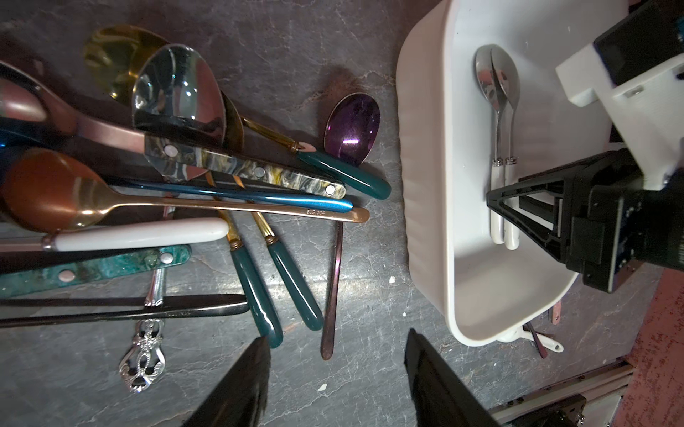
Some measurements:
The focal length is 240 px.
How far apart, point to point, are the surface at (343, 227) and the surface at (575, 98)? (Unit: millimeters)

181 millimeters

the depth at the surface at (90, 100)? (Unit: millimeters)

126 millimeters

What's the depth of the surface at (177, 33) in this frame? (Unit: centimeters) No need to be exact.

13 centimeters

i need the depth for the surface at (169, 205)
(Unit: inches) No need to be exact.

5 inches

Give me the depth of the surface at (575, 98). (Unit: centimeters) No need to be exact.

16 centimeters

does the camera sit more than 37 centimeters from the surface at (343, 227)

nope

